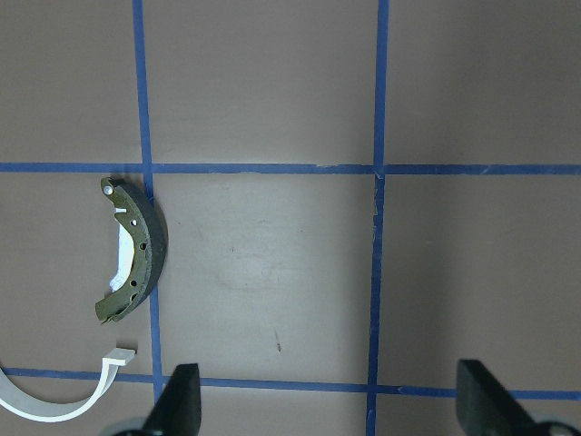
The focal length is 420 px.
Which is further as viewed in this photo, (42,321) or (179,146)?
(42,321)

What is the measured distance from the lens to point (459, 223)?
42.5cm

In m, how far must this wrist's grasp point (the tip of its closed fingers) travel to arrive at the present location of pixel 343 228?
0.28

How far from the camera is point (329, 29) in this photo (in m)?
0.41

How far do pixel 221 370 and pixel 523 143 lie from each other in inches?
15.46

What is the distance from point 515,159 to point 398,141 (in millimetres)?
114

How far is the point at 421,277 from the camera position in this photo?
43.7 centimetres

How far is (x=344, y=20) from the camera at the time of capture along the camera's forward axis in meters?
0.40

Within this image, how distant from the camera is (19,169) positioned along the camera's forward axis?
1.484 feet

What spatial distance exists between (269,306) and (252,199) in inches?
4.62

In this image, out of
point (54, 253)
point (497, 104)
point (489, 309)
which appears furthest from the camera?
point (54, 253)

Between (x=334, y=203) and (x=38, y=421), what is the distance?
1.434 ft

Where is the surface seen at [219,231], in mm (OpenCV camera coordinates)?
(-78, 12, 446)

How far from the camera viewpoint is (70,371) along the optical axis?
0.49 meters

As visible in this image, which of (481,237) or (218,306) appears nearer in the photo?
(481,237)

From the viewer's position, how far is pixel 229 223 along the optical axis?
444 mm

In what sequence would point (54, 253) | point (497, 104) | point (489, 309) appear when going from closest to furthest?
point (497, 104), point (489, 309), point (54, 253)

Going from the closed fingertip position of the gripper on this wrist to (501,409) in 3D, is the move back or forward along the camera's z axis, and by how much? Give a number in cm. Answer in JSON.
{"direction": "back", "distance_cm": 4.6}

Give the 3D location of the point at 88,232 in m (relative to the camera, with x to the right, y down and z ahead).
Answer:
(-0.222, 0.013, 0.458)

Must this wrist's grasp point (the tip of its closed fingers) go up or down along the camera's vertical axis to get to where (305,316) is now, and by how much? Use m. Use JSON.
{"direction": "down", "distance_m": 0.047}

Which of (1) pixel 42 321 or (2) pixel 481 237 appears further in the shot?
(1) pixel 42 321

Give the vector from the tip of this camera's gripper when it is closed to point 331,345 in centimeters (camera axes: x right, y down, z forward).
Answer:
(3.0, 7.9, 29.6)

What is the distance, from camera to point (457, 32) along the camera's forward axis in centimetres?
39.7

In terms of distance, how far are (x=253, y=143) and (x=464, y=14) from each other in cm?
23.3

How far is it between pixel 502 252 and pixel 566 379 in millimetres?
157

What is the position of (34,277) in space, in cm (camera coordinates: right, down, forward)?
(-29.0, 6.5, 47.1)

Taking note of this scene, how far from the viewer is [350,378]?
461 mm
